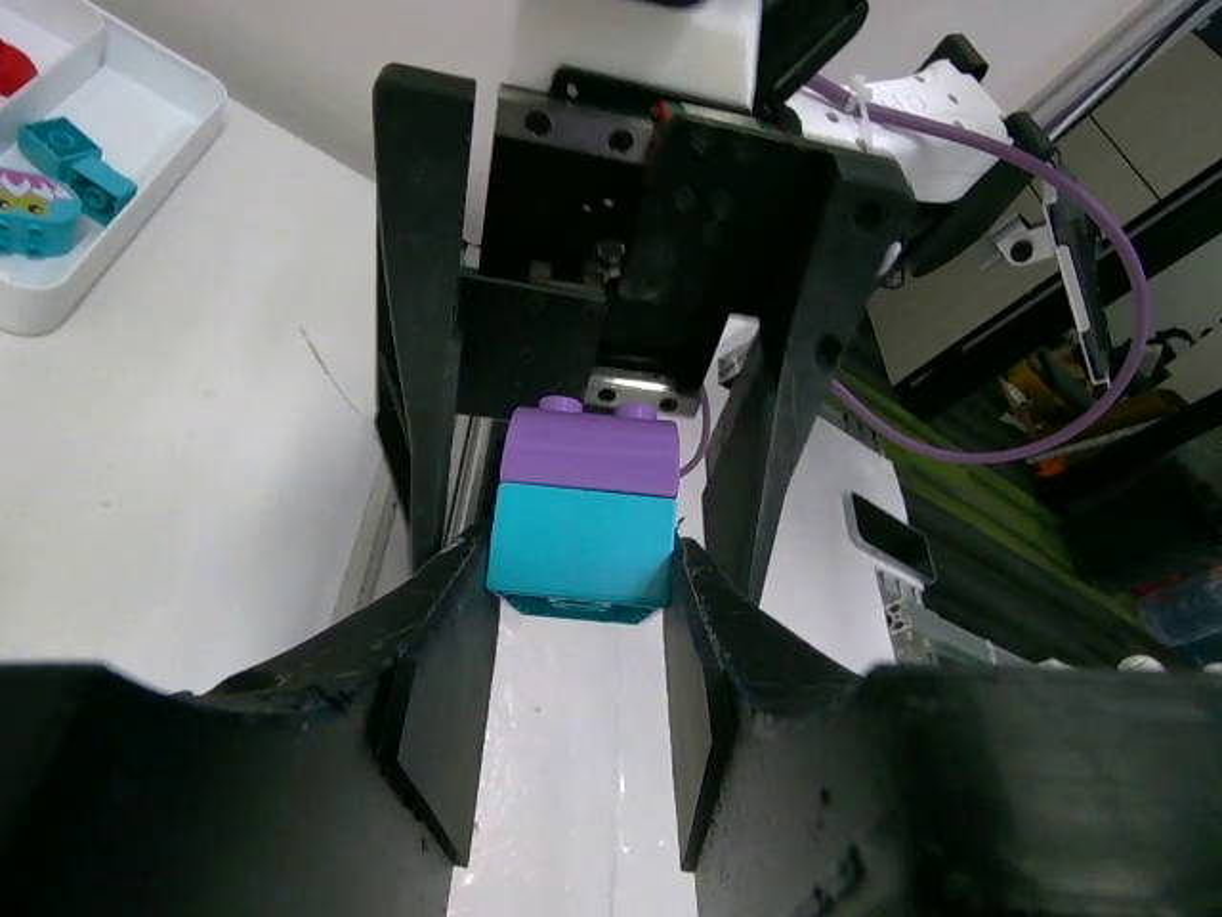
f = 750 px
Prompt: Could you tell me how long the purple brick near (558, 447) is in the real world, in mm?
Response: That's around 31 mm.

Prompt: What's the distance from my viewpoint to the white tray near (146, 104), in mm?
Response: The camera is 571 mm from the white tray near (146, 104).

